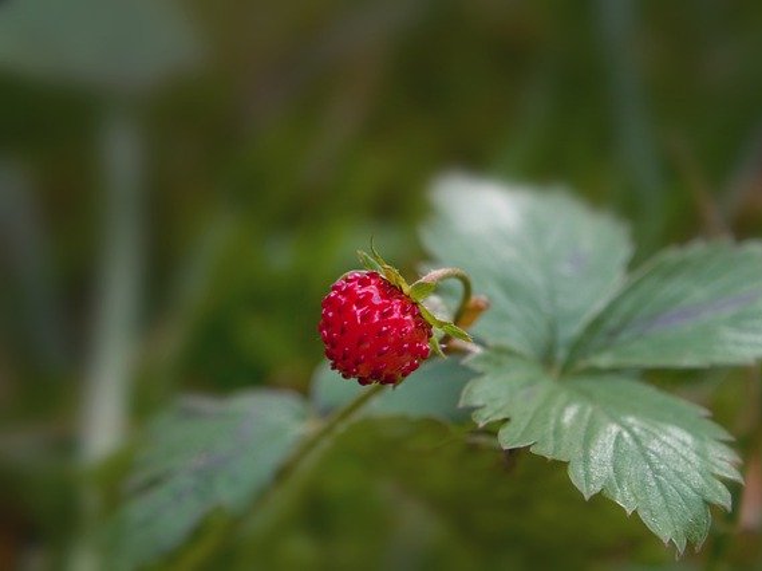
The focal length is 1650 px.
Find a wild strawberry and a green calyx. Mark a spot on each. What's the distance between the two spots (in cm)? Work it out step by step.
Wild strawberry: pixel (372, 330), depth ≈ 15.7 cm
Green calyx: pixel (423, 294), depth ≈ 16.0 cm
Offset in the image plane ≈ 0.6 cm
Depth offset = 16.0 − 15.7 = 0.3 cm
Total distance = √(offset in the image plane² + depth offset²) = √(0.6² + 0.3²) = 0.7 cm
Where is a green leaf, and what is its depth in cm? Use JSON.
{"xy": [612, 440], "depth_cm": 16.7}
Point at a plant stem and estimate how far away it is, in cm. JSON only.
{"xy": [303, 464], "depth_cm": 20.9}
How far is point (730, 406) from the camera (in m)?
0.239
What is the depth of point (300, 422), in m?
0.193
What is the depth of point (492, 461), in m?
0.191
